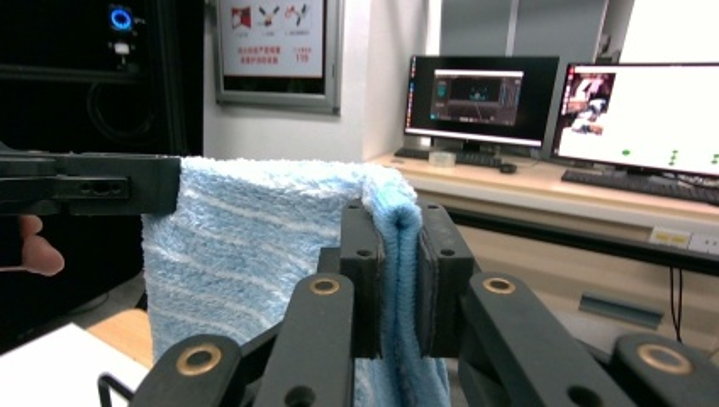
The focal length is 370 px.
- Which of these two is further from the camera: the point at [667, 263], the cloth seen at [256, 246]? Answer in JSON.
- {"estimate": "point at [667, 263]"}
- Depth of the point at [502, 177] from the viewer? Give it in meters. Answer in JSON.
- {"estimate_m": 1.32}
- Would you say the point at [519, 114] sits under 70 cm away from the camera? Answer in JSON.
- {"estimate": false}
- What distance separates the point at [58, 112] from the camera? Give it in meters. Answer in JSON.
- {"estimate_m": 1.22}
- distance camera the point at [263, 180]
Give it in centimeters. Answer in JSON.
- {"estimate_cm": 14}
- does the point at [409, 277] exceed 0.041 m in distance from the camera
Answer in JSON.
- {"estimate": true}
